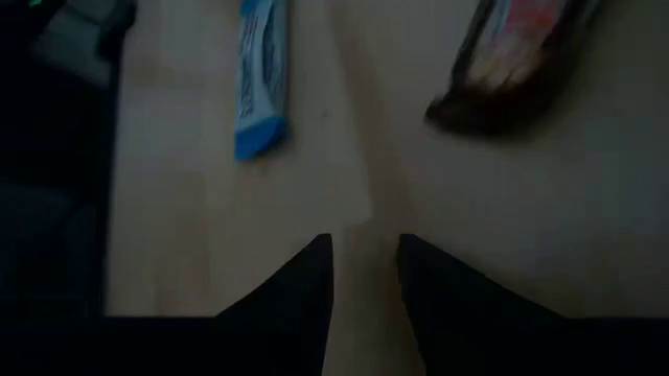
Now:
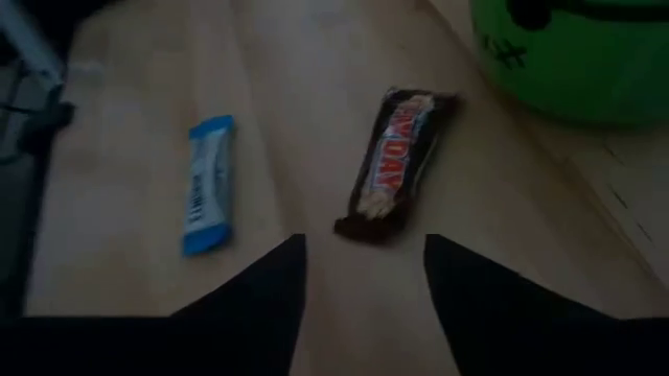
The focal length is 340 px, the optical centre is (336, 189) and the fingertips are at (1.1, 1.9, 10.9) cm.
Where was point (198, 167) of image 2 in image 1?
[246, 47]
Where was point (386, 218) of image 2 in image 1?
[523, 86]
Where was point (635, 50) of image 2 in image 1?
out of view
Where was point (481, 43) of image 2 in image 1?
out of view
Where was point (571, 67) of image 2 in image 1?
out of view
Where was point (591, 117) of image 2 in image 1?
out of view
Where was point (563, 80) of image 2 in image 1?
out of view
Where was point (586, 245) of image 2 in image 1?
out of view
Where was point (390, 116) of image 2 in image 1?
out of view
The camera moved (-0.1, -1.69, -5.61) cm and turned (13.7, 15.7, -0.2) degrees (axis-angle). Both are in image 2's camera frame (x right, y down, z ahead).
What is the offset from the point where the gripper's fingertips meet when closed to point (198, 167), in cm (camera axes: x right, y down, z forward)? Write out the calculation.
Same point in image 1: (246, 47)
Lens distortion: small
Corrected for the turn = (246, 47) rotated by (-13.7, -15.7, 0.2) degrees = (147, 125)
Shift in x = 147 - 198 = -51 px
Pixels from centre = 147 - 336 = -189 px
Depth = (focal length × move right - pixels from centre × move ahead) / shift = (340 × (-0.1) - (-189) × (-5.61)) / (-51) = (-34 - 1060.29) / (-51) = -1094.29 / (-51) = 21.5 cm
Right of the camera = (x - centre x) × depth / focal length = (198 - 336) × 21.5 / 340 = -8.7 cm
Down from the camera = (y - centre y) × depth / focal length = (167 - 189) × 21.5 / 340 = -1.4 cm
Offset = (right, down, depth) - fingertips = (-8.7, -1.4, 21.5) - (1.1, 1.9, 10.9) = (-9.8, -3.3, 10.6) cm
Would the fingertips close on that exact spot? no
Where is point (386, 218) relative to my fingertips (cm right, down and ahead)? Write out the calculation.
Same point in image 1: (523, 86)
Lens distortion: small
Corrected for the turn = (523, 86) rotated by (-13.7, -15.7, 0.2) degrees = (410, 177)
Shift in y = 177 - 218 = -41 px
Pixels from centre = 177 - 189 = -12 px
Depth = (focal length × move down - pixels from centre × move ahead) / shift = (340 × (-1.69) - (-12) × (-5.61)) / (-41) = (-574.6 - 67.32) / (-41) = -641.92 / (-41) = 15.7 cm
Right of the camera = (x - centre x) × depth / focal length = (386 - 336) × 15.7 / 340 = 2.3 cm
Down from the camera = (y - centre y) × depth / focal length = (218 - 189) × 15.7 / 340 = 1.3 cm
Offset = (right, down, depth) - fingertips = (2.3, 1.3, 15.7) - (1.1, 1.9, 10.9) = (1.2, -0.6, 4.8) cm
Would the fingertips close on that exact spot? no
